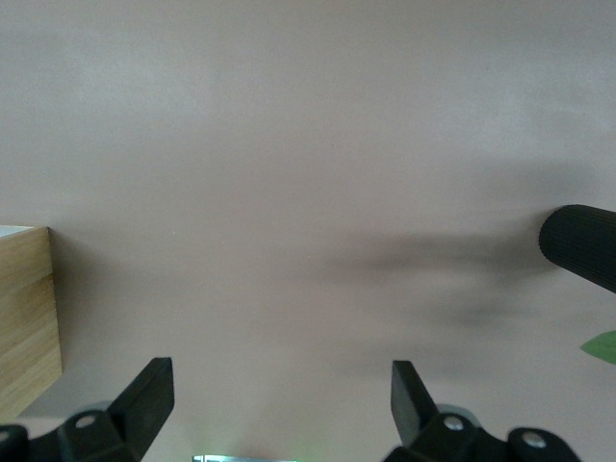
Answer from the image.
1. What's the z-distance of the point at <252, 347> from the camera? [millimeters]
607 millimeters
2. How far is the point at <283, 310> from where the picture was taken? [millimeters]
591 millimeters
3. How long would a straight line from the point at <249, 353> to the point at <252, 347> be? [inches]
0.5 inches
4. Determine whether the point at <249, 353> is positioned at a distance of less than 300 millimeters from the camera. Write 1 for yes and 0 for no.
0
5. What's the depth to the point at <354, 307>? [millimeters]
589 millimeters
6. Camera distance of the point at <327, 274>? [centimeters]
57.7 centimeters
